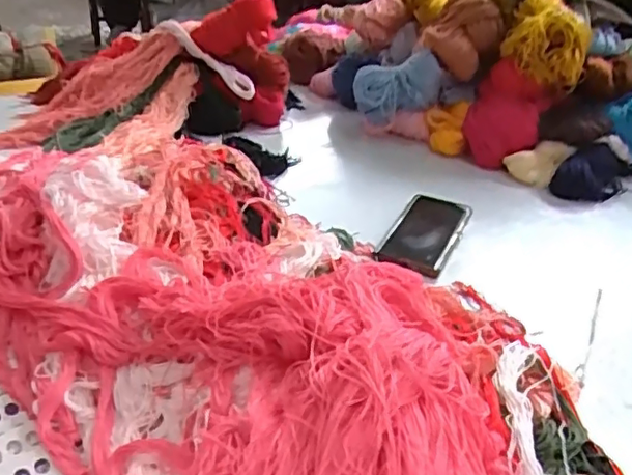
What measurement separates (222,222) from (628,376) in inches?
15.83

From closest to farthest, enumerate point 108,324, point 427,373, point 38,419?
point 427,373
point 38,419
point 108,324

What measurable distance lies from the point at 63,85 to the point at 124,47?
0.381 ft

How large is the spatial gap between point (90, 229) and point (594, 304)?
0.501 m

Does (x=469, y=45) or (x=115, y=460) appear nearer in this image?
(x=115, y=460)

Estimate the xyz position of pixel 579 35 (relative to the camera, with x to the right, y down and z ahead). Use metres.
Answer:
(0.377, -0.288, 0.904)

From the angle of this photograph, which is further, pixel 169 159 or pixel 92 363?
pixel 169 159

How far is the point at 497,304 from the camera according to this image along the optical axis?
628 millimetres

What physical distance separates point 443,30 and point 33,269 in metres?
0.679

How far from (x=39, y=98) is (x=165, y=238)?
1.907 feet

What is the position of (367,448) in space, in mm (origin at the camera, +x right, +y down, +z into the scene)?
(28, 114, 334)

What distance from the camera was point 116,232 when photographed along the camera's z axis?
0.568 m

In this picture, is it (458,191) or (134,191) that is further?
(458,191)

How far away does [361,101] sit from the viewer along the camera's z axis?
97.0 cm

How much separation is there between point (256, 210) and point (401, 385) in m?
0.350

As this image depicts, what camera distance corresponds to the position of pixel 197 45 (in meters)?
1.011

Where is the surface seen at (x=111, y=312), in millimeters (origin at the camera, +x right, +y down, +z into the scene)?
(-165, 61, 499)

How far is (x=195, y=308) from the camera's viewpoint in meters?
0.467

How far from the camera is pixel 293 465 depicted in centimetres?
34.8

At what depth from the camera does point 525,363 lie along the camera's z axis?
19.35 inches

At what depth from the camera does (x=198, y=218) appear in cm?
62.3

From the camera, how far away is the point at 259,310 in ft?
1.494

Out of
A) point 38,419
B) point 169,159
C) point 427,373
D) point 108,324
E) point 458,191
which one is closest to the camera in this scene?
point 427,373
